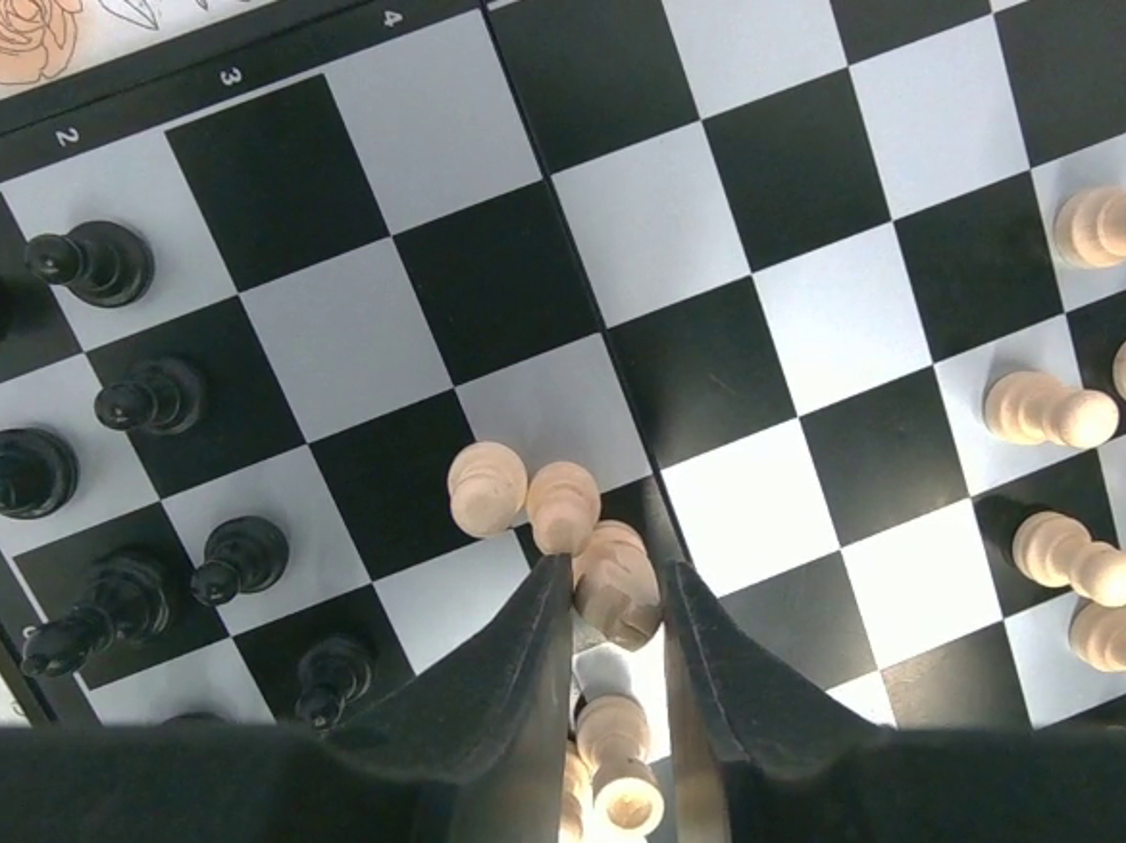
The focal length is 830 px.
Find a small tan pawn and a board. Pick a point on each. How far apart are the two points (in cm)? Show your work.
Small tan pawn: at (1040, 412), depth ≈ 16.5 cm
Board: at (632, 235), depth ≈ 16.5 cm
Difference in the image plane ≈ 8.9 cm
Depth difference = 16.5 - 16.5 = 0.0 cm
Distance = sqrt(difference in the image plane^2 + depth difference^2) = sqrt(8.9^2 + 0.0^2) = 8.9 cm
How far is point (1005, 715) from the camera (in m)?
0.20
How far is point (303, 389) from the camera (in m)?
0.16
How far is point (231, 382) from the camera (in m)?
0.16
